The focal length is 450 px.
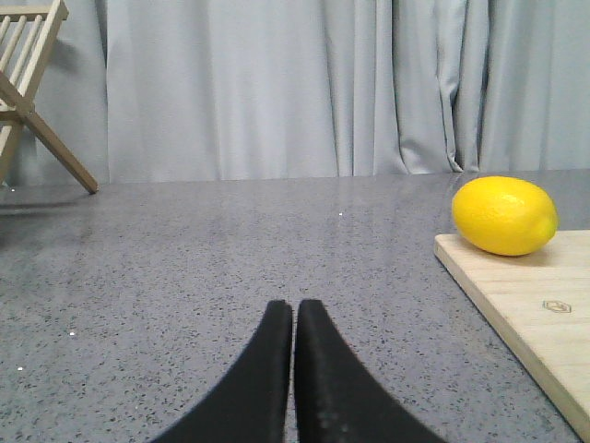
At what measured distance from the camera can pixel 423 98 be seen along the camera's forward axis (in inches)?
27.95

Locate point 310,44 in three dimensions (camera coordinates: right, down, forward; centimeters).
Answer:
(2.3, -24.4, 70.3)

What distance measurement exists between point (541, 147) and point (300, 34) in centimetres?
44.6

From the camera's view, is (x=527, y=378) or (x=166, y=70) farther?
(x=166, y=70)

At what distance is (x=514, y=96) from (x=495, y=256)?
0.454m

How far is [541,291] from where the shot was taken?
0.325m

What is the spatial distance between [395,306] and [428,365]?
0.230ft

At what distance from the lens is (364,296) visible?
0.362 m

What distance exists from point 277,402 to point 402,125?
0.716 m

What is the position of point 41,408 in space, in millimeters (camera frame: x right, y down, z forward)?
(-140, 113, 254)

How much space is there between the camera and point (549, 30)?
2.425ft

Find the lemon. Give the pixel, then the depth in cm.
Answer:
(504,215), 35.4 cm

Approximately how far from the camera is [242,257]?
1.465 ft

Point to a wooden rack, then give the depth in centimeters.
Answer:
[32,88], 54.1 centimeters

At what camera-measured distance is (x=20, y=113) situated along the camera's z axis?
1.665 feet

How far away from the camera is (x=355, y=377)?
79 millimetres

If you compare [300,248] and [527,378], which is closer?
[527,378]

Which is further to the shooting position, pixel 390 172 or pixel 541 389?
pixel 390 172

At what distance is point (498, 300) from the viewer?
0.313 meters
